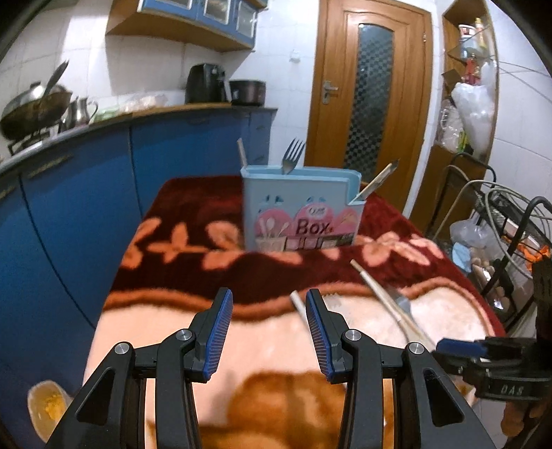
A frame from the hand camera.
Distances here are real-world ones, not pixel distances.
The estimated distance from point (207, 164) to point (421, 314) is one thousand fourteen millimetres.
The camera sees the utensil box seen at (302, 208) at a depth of two hundred ninety-one millimetres.
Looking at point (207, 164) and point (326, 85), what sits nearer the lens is point (207, 164).
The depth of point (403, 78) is one thousand sixty-seven millimetres.
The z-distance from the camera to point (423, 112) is one thousand one hundred twenty millimetres.
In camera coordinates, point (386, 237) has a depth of four hundred one millimetres.
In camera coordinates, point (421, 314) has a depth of two hundred seventeen millimetres.
